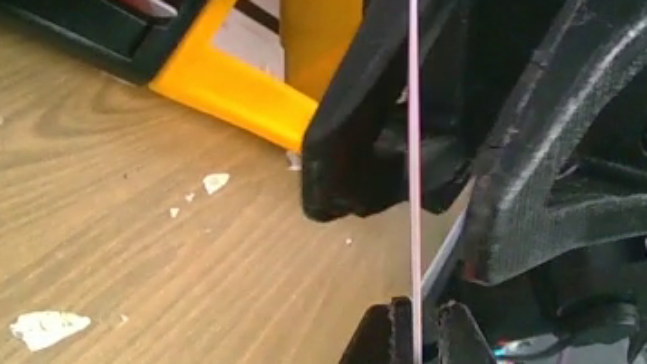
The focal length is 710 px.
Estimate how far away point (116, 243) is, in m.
0.294
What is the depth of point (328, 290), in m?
0.400
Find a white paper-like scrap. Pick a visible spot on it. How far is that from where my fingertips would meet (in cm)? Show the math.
Where the fingertips would meet: pixel (419, 347), depth: about 9.5 cm
White paper-like scrap: pixel (40, 328), depth: about 25.5 cm
Ahead = object depth - fingertip depth = 25.5 - 9.5 = 16.0 cm
Right of the fingertips: about -13.6 cm
Down from the fingertips: about 5.1 cm
Straight-line distance = sqrt(ahead^2 + right^2 + down^2) = sqrt(16.0^2 + (-13.6)^2 + 5.1^2) = 21.6 cm
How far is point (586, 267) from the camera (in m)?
0.432
